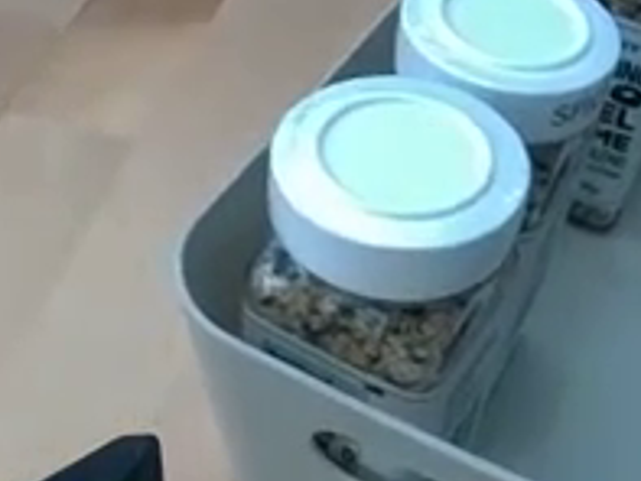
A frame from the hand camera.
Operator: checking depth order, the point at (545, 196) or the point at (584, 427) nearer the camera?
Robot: The point at (545, 196).
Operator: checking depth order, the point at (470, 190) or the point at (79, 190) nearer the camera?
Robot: The point at (470, 190).
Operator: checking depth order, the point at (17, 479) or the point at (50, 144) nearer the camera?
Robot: The point at (17, 479).
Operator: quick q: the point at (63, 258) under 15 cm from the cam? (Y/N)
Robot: N.
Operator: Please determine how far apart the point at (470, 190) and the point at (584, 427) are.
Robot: About 12.4 cm.
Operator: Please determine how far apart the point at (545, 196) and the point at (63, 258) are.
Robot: About 15.6 cm.
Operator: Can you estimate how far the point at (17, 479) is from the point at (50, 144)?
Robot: About 12.5 cm.
